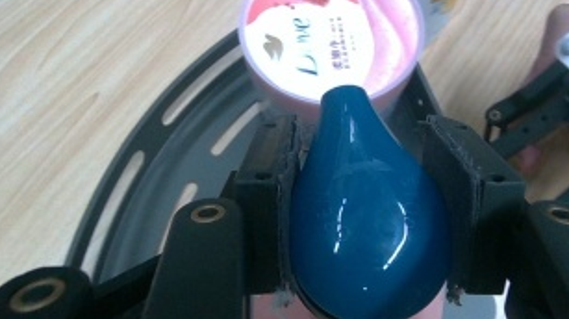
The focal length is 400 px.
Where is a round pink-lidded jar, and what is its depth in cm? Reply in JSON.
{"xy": [330, 19], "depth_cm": 20.8}
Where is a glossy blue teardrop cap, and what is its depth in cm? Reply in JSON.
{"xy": [369, 223], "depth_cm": 8.5}
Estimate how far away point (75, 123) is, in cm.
25.9
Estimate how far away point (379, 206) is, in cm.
8.7
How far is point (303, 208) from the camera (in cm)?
9.0
